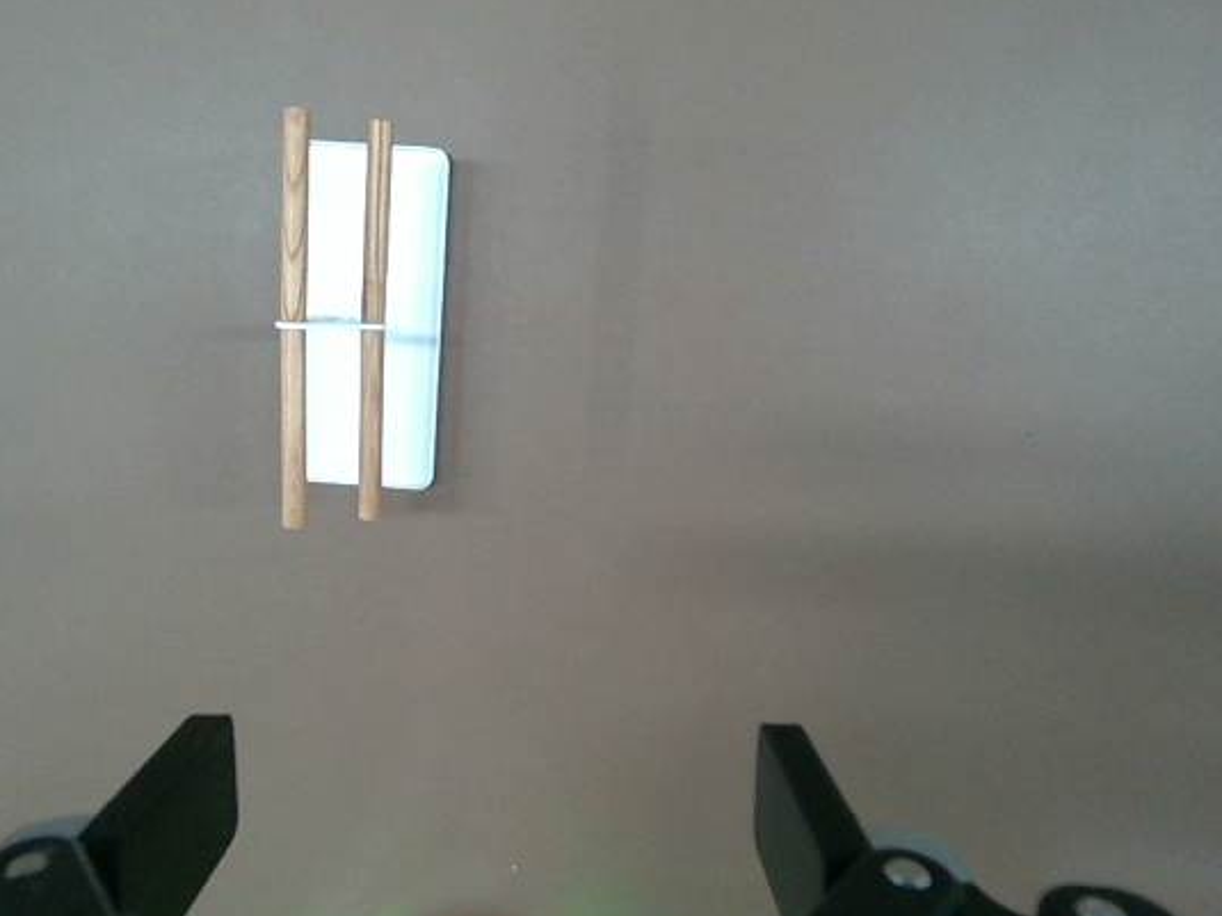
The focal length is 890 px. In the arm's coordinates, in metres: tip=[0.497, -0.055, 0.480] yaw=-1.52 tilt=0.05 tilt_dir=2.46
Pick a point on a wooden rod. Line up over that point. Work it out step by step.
Wooden rod: pixel (380, 131)
Where the gripper would land: (559, 443)
Offset right in the picture ≈ -0.098 m
Offset up in the picture ≈ 0.198 m
Picture right, in the arm's axes = (cos(yaw), sin(yaw)) = (cos(-1.52), sin(-1.52)) = (0.051, -0.999)
Picture up, in the arm's axes = (-sin(yaw), cos(yaw)) = (0.999, 0.051)
Move = offset right * picture right + offset up * picture up = -0.098 * (0.051, -0.999) + 0.198 * (0.999, 0.051) = (0.193, 0.108) m
Goal = tip + move = (0.497, -0.055) + (0.193, 0.108) = (0.690, 0.053) m
Length of the move = sqrt(0.193^2 + 0.108^2) = 0.221 m
Lined up before the move (within 0.02 m)? 0.221 >= 0.02, so no
